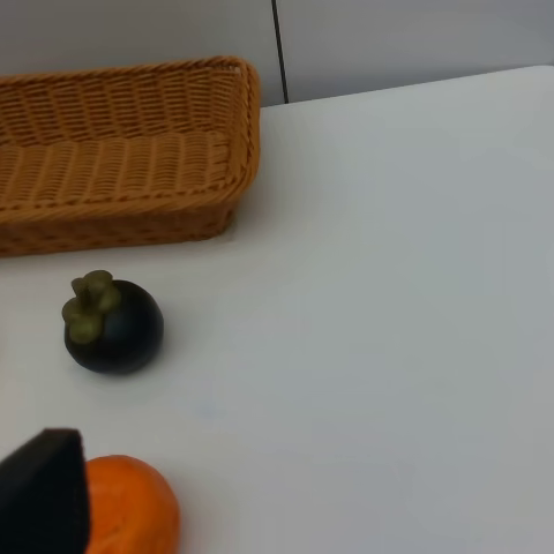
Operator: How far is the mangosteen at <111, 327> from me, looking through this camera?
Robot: It's 44.2cm away.
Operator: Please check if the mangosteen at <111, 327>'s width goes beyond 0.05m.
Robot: yes
